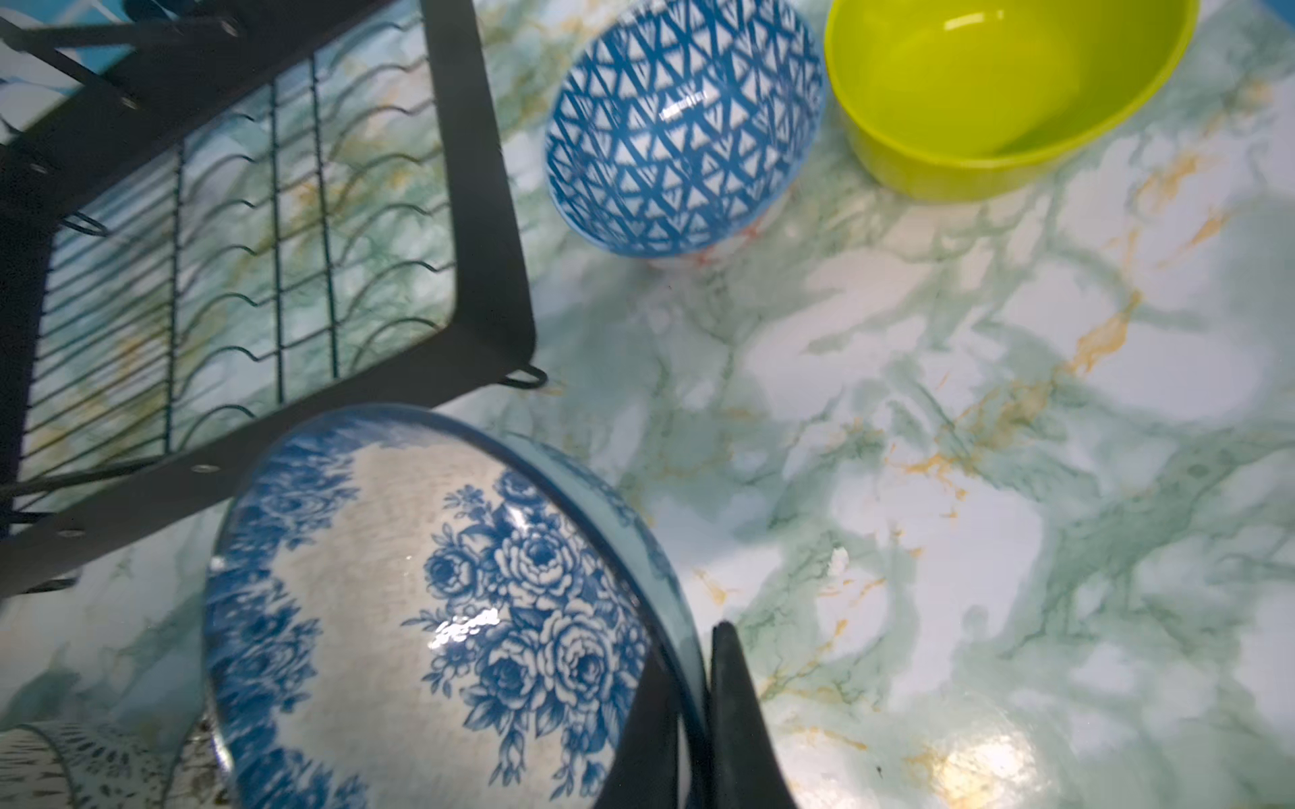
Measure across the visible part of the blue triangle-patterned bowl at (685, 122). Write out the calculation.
True size: about 11.4 cm
Edges: (548, 129), (817, 129)
Apparent size = 817 - 548 = 269 px
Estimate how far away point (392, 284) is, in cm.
25.9
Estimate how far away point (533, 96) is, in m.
0.27
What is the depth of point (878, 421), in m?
0.18
